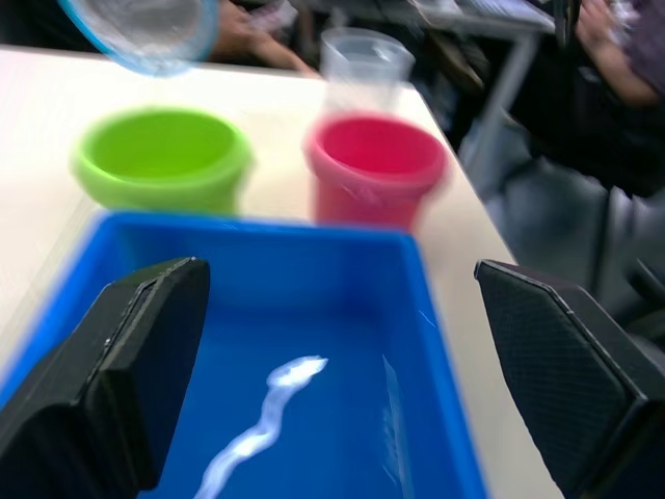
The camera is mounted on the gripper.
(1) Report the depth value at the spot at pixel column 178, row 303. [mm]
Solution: 75 mm
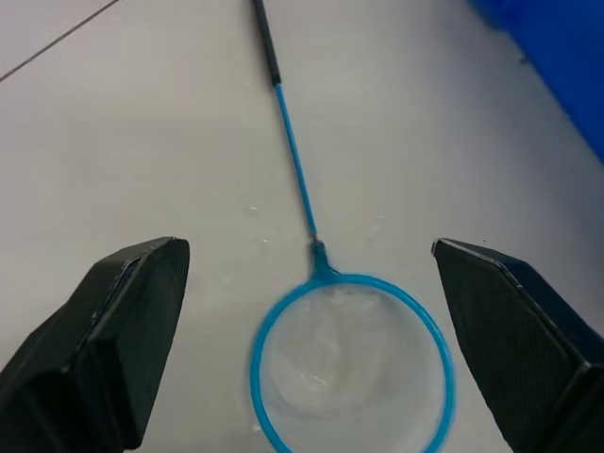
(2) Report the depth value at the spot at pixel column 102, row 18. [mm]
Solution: 171 mm
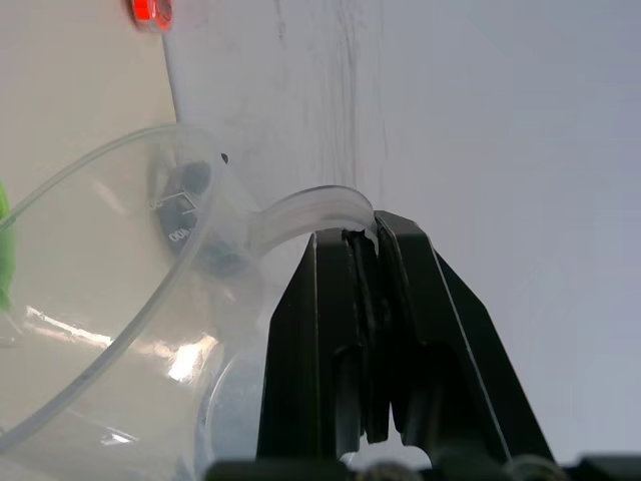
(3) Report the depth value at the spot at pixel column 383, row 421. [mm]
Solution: 69 mm
